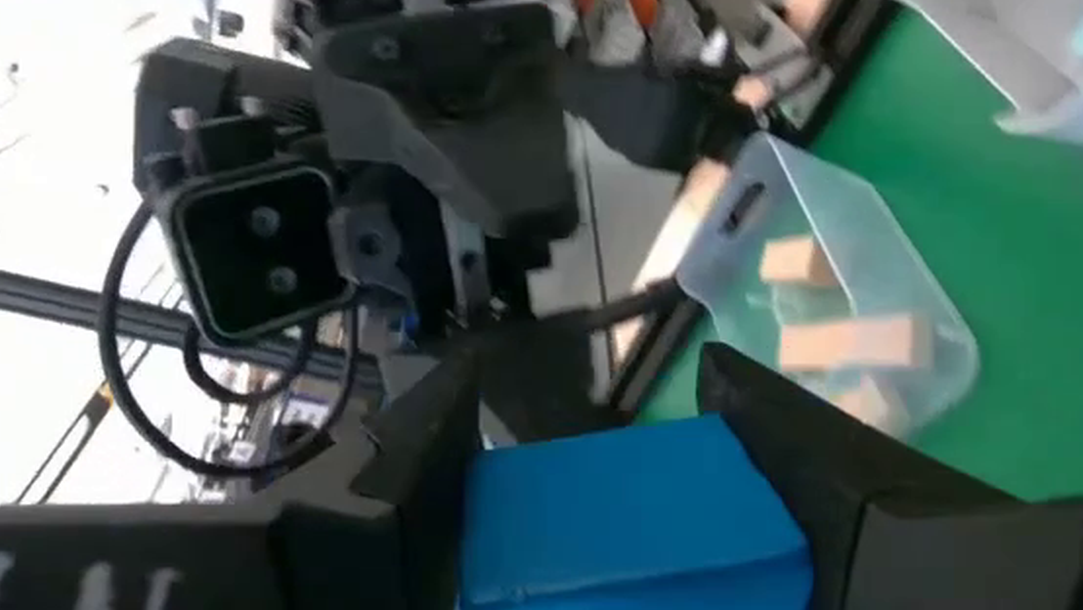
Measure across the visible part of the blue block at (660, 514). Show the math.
True span ≈ 3.9 cm
Endpoints: (466, 514), (788, 514)
Span in pixels = 788 - 466 = 322 px
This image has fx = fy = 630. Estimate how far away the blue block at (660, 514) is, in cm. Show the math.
Depth = focal length * true span / span in pixels = 630 * 3.9 / 322 = 7.6 cm
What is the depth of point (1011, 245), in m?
0.313
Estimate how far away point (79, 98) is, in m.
3.173
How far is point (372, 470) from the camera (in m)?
0.064
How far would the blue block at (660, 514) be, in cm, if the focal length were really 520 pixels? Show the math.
Depth = focal length * true span / span in pixels = 520 * 3.9 / 322 = 6.3 cm
